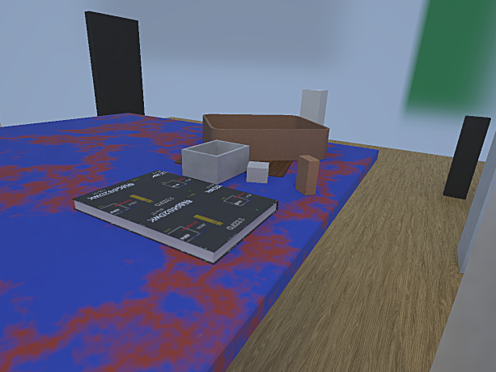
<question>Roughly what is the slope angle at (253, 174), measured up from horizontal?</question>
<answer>About 90 deg</answer>
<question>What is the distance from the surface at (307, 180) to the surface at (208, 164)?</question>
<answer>About 6.4 inches</answer>
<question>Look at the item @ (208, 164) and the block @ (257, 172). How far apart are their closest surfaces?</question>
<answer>About 0.5 inches</answer>
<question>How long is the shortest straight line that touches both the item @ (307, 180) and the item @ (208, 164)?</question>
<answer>About 4.4 inches</answer>
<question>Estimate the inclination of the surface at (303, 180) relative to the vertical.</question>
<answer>About 1 deg</answer>
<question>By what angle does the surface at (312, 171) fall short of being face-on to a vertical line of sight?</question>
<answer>About 90 deg</answer>
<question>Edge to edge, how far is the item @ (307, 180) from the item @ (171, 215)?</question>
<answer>About 2.9 inches</answer>
